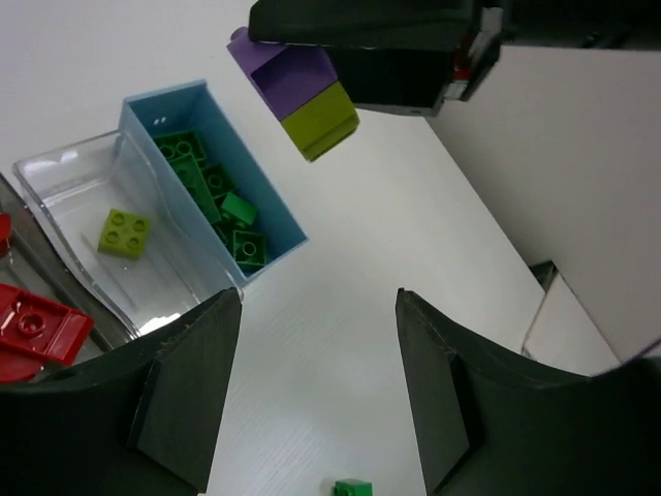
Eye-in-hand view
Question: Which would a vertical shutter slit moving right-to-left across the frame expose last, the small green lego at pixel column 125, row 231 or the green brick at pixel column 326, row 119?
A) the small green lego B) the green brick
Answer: A)

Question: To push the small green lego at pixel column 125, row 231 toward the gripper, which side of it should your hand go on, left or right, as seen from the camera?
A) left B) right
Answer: A)

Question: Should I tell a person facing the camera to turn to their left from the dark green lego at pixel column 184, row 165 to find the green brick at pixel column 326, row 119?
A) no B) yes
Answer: B)

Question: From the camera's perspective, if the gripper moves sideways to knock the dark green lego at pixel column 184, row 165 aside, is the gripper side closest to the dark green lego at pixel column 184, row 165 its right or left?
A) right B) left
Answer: B)

